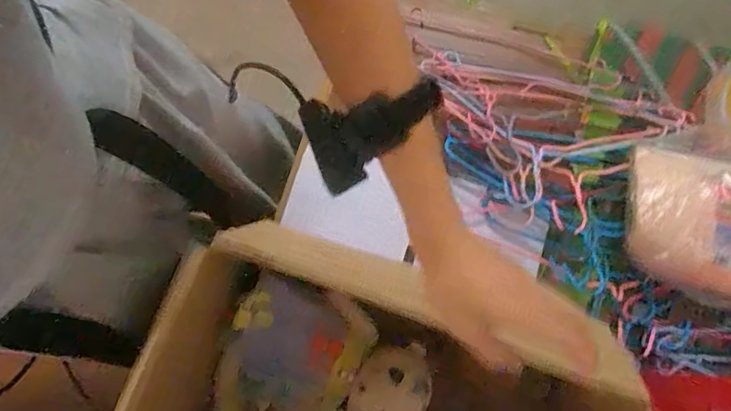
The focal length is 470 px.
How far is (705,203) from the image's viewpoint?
60.3 cm

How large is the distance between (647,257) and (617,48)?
335 millimetres

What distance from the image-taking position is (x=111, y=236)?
419 millimetres

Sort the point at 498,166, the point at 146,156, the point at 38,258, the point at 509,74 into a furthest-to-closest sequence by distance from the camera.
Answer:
the point at 509,74, the point at 498,166, the point at 146,156, the point at 38,258

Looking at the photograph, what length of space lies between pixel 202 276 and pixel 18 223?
0.299m

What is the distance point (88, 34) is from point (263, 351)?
0.375 meters

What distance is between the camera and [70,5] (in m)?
0.372

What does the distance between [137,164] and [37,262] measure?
0.439 feet

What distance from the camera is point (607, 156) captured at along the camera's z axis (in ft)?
2.207

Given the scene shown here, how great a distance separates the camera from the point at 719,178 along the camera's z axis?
0.609 metres

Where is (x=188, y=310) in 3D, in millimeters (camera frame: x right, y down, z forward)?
(-198, 118, 539)

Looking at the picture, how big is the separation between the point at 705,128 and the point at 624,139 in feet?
0.378

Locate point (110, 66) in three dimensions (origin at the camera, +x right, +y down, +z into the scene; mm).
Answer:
(-204, -112, 382)

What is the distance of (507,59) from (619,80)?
171mm

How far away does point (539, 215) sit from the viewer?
2.217 feet

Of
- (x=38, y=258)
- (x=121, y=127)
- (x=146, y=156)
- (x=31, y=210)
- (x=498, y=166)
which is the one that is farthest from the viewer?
(x=498, y=166)

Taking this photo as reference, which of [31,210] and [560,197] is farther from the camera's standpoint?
[560,197]

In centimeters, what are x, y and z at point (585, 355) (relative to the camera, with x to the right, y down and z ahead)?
(15.0, 10.2, 31.5)

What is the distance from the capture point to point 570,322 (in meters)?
0.321

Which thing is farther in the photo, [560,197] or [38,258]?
[560,197]

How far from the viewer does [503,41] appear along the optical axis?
29.21 inches

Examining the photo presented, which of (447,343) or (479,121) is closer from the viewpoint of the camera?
(447,343)

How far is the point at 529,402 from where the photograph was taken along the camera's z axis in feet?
1.825
